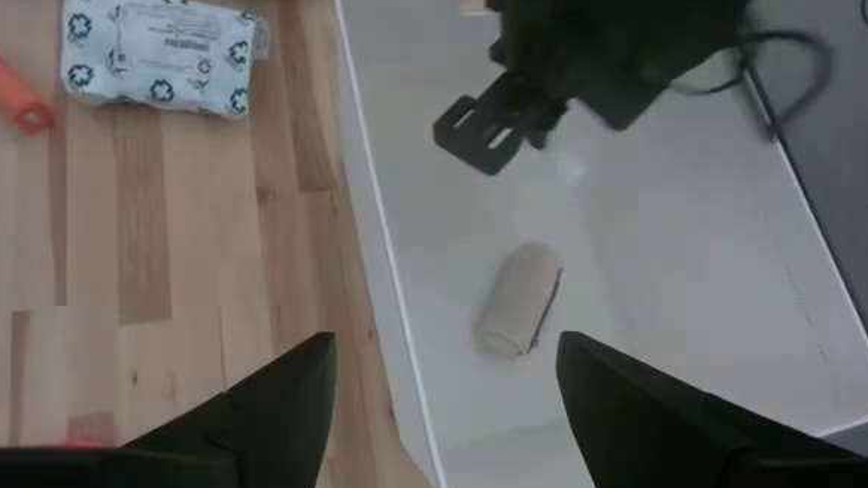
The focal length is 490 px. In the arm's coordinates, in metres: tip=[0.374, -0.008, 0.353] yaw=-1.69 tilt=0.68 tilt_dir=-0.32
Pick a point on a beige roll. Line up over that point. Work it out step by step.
Beige roll: pixel (530, 272)
Where the gripper would land: (347, 401)
Gap right in the picture ~ 0.174 m
Gap up in the picture ~ 0.125 m
Picture right, in the arm's axes = (cos(yaw), sin(yaw)) = (cos(-1.69), sin(-1.69)) = (-0.119, -0.993)
Picture up, in the arm's axes = (-sin(yaw), cos(yaw)) = (0.993, -0.119)
Move = gap right * picture right + gap up * picture up = 0.174 * (-0.119, -0.993) + 0.125 * (0.993, -0.119) = (0.103, -0.188) m
Goal = tip + move = (0.374, -0.008) + (0.103, -0.188) = (0.477, -0.196) m
Distance to move = sqrt(0.103**2 + (-0.188)**2) = 0.214 m
Lined up before moving (within 0.02 m)? 0.214 >= 0.02, so no
